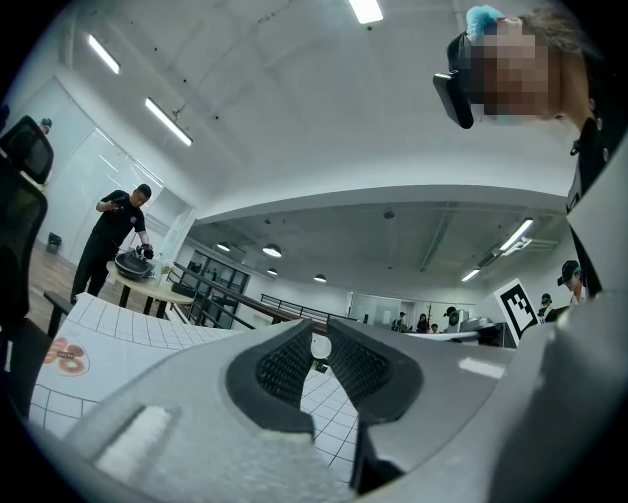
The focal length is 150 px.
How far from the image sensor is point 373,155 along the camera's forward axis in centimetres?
142.6

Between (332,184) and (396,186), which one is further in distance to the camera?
(332,184)

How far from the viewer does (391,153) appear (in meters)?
1.326

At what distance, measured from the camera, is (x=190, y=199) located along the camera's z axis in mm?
2898

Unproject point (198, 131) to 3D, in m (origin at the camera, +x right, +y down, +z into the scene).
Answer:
(-2.546, -2.600, 2.266)

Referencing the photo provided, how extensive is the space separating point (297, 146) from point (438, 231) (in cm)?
349.0

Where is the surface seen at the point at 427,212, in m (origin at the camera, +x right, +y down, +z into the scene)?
(2.378, -0.807, 2.651)

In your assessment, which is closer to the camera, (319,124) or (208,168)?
(319,124)

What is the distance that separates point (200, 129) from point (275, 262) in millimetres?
5198

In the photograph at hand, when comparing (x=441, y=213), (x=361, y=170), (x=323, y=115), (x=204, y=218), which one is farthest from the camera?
(x=204, y=218)

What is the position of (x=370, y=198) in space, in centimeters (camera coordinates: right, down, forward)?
(53.9, -50.6, 133.6)

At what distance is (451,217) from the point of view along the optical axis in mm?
2489

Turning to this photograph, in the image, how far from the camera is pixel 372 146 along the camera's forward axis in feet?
4.912

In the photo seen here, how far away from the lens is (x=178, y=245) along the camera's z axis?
108.96 inches

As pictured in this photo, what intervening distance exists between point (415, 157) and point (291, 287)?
5697 mm

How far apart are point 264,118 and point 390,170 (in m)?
2.444

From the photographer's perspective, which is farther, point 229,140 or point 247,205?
point 229,140

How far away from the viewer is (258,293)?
6.030 meters

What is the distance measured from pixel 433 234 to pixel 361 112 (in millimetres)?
3152

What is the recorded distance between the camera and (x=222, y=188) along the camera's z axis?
3.235m

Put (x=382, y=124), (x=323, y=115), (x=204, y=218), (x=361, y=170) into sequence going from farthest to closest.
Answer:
(x=204, y=218) > (x=323, y=115) > (x=382, y=124) > (x=361, y=170)

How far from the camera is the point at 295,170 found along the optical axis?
1950 millimetres

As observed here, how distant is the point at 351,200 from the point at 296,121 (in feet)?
6.402
